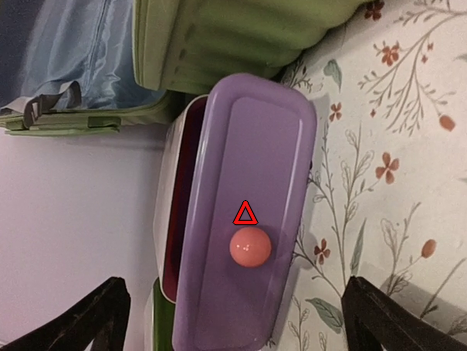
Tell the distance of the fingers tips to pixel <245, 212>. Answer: 6.5 centimeters
